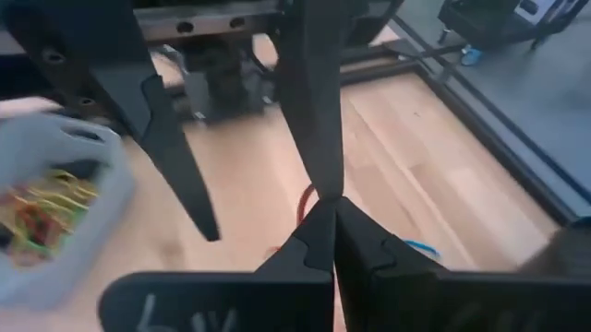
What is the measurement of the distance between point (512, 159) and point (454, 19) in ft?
6.992

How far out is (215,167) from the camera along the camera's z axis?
420mm

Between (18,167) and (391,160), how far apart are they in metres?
0.489

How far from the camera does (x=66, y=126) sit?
35.9 cm

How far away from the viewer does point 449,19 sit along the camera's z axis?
2.175 metres

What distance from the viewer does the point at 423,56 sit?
1.888 feet

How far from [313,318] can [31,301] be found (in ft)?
1.200

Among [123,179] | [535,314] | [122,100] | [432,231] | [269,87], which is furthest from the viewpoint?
[269,87]

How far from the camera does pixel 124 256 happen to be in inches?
13.36

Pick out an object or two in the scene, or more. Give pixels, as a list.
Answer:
- band [309,197]

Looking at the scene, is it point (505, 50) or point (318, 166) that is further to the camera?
point (505, 50)

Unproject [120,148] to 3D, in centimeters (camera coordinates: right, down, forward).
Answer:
(-20.3, -2.0, 34.7)

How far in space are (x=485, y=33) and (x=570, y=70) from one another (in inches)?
32.50

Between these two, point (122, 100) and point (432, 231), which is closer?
point (122, 100)

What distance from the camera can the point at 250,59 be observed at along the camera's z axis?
44.2 centimetres

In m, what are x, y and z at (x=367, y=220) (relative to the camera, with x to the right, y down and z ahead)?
(0.020, 0.016, 0.084)

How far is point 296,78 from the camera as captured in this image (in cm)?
11.9

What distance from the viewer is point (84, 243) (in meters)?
0.318
